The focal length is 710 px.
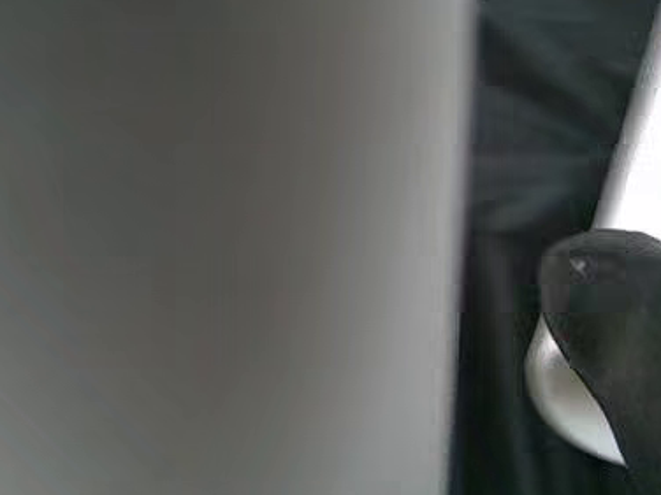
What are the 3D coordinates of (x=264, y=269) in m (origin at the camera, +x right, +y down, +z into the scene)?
(-0.005, 0.002, 0.052)

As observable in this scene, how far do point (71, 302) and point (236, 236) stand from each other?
12 millimetres

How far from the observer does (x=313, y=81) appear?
1.75 inches

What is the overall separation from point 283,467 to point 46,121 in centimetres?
3.6

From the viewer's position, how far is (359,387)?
0.063 meters

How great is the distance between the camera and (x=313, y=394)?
61 millimetres

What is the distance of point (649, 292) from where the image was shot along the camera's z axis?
0.246 feet

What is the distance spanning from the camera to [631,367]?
0.246 ft

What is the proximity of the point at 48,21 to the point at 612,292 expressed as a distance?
0.065 meters

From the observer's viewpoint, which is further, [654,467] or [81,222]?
[654,467]

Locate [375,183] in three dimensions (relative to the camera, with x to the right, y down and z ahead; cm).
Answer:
(0.3, -0.5, 5.0)

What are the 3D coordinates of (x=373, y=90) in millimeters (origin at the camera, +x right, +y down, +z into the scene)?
(3, -11, 51)

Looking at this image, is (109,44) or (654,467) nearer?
(109,44)

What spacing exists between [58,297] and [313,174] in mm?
18

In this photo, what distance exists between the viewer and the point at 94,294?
46mm

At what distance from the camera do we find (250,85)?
0.042 metres

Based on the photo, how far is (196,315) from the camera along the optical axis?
2.03 inches

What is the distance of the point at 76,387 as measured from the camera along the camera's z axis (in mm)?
48

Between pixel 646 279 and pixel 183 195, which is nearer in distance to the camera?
pixel 183 195

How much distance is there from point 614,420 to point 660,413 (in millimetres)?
11

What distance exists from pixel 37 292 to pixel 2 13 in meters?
0.017
